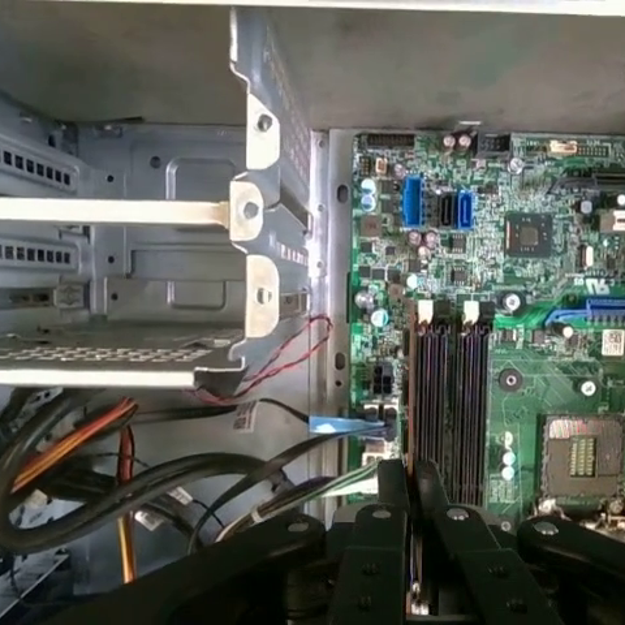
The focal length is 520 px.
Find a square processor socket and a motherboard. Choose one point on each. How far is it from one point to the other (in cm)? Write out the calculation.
Square processor socket: pixel (583, 445), depth: about 25.8 cm
Motherboard: pixel (569, 313), depth: about 24.6 cm
Gap in the image plane: about 6.8 cm
Depth gap = 25.8 - 24.6 = 1.2 cm
Distance = sqrt(gap in the image plane^2 + depth gap^2) = sqrt(6.8^2 + 1.2^2) = 6.9 cm
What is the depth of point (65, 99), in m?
0.207
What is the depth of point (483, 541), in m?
0.101
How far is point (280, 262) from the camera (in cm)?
16.1
